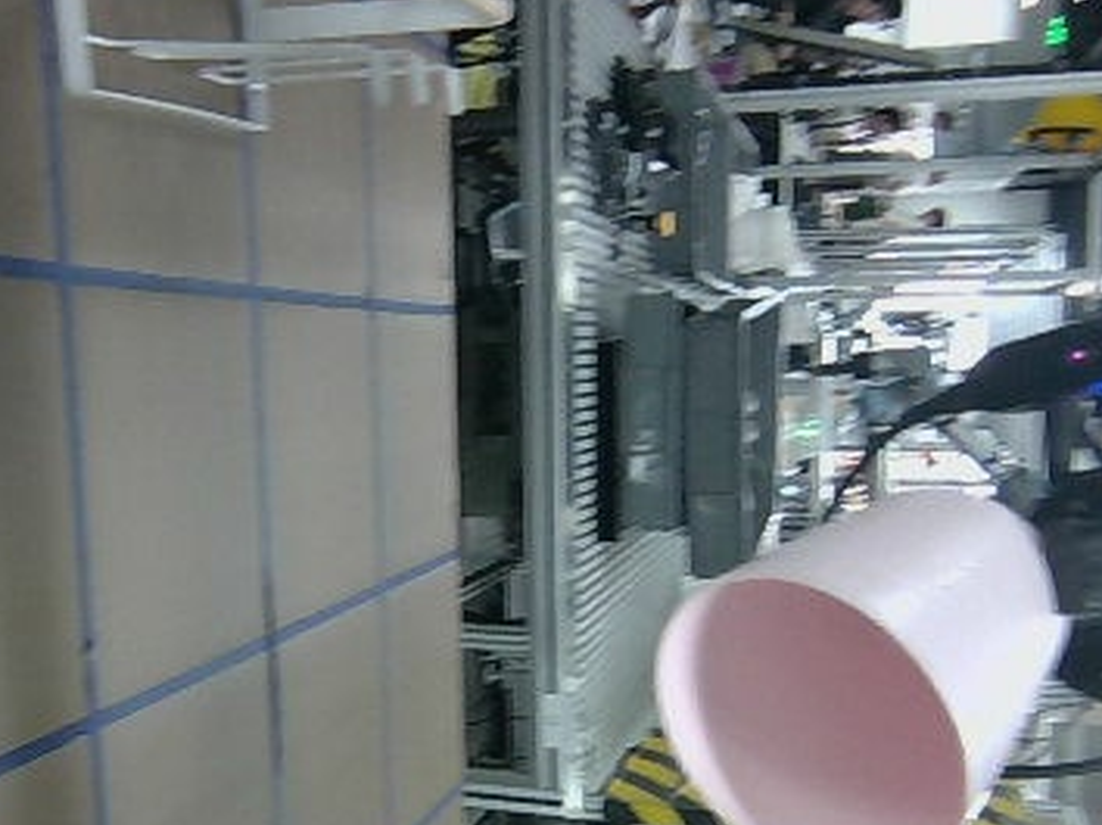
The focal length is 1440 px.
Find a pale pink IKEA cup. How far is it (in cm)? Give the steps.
Location: (848, 686)
Edges: (703, 786), (1054, 610)
Span in pixels = sqrt((1054 - 703)^2 + (786 - 610)^2) = 393 px
True span: about 11.0 cm
Distance from the camera = focal length * true span / span in pixels = 1440 * 11.0 / 393 = 40.3 cm
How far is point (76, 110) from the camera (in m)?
0.745
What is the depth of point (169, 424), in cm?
86.2
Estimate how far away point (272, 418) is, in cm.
100.2
